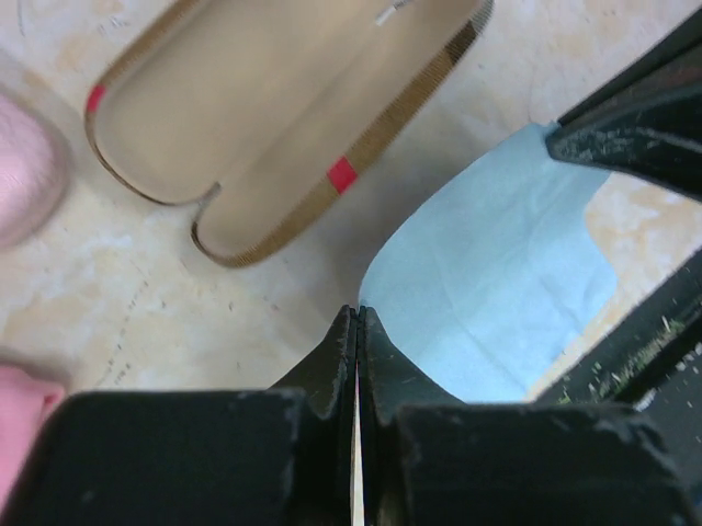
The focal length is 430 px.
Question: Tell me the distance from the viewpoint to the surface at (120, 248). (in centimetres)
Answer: 18.4cm

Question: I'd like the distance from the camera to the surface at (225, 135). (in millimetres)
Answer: 194mm

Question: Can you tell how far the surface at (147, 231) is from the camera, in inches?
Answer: 7.4in

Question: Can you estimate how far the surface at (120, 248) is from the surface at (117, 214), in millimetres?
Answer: 15mm

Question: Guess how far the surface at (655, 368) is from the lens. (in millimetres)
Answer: 246mm

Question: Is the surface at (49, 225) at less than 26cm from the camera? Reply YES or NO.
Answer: YES

